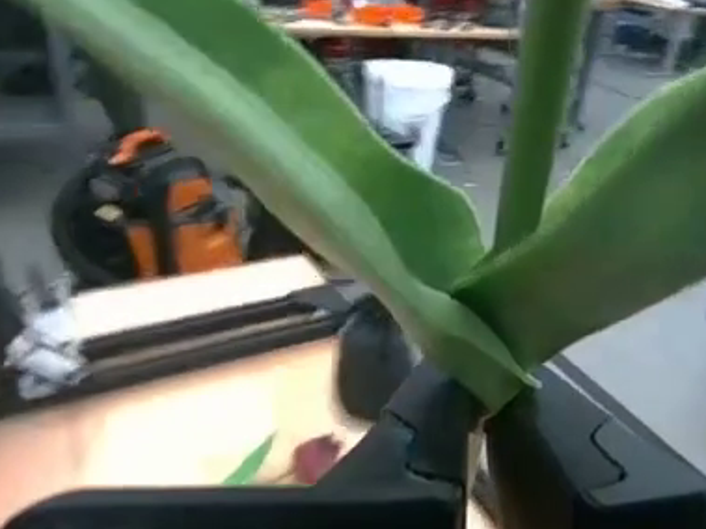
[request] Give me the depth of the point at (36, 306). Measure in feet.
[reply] about 2 ft
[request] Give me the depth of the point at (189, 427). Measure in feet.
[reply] about 2 ft
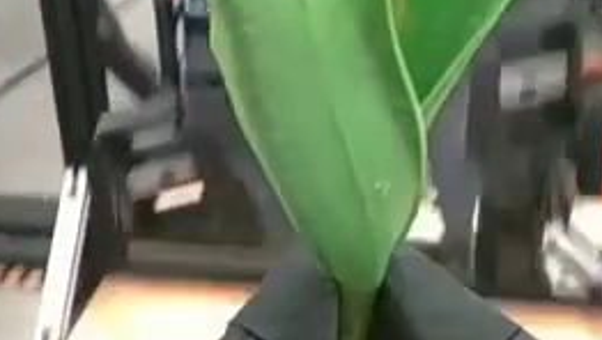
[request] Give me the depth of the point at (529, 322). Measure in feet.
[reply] about 2 ft
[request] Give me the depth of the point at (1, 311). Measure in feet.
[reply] about 7 ft
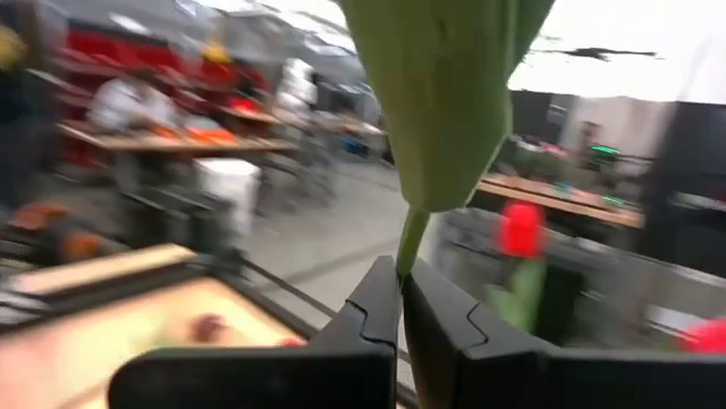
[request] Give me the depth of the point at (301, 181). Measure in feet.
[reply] about 14 ft
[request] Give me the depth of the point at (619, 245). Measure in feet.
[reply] about 7 ft
